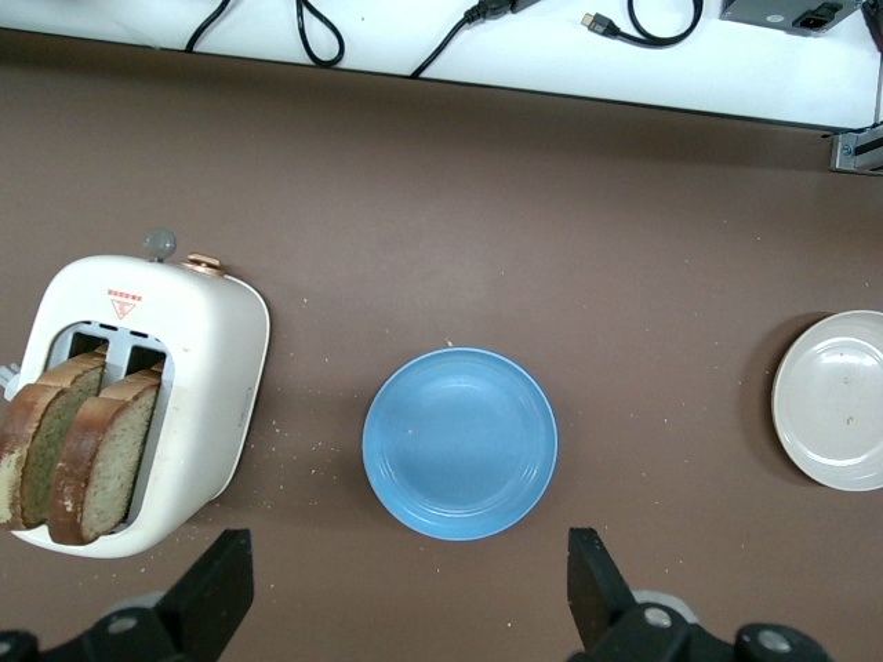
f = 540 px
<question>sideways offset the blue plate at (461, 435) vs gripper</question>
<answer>26 millimetres right, approximately.</answer>
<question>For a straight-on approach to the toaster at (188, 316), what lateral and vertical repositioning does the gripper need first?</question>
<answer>Jog 177 millimetres left and 57 millimetres up.</answer>
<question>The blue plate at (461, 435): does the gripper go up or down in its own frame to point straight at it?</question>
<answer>It's down in the gripper's frame.</answer>
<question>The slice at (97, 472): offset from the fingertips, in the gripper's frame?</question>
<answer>Shift 207 millimetres left, 37 millimetres down and 163 millimetres forward.</answer>
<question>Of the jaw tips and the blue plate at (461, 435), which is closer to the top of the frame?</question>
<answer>The blue plate at (461, 435) is nearer the top of the frame than the jaw tips.</answer>
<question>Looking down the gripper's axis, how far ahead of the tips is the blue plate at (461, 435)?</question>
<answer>Approx. 392 millimetres.</answer>
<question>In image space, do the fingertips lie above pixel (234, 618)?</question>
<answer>Yes.</answer>
